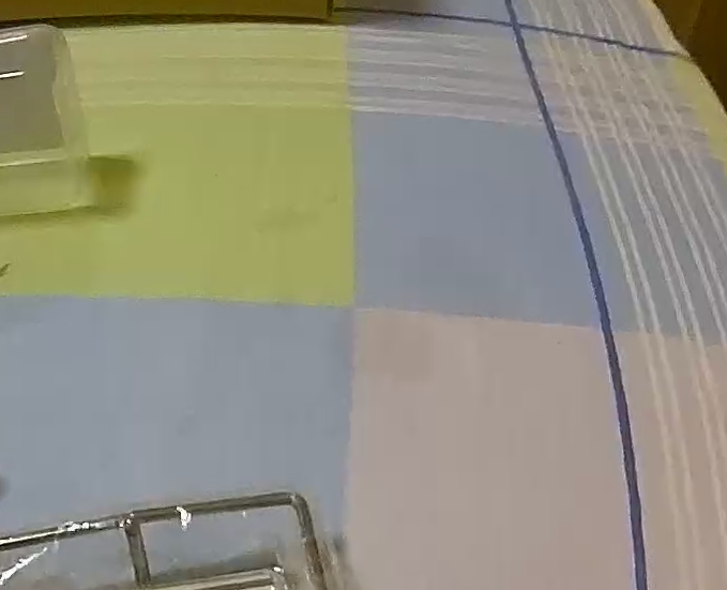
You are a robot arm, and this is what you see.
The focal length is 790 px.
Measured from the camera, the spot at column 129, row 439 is 19 cm away.
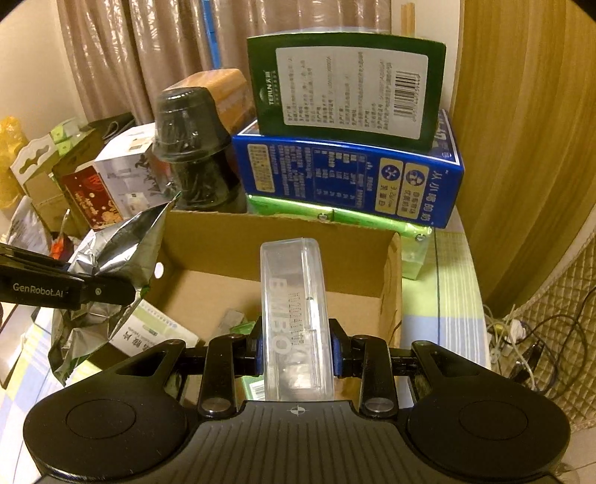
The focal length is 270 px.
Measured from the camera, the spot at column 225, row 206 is 41 cm away.
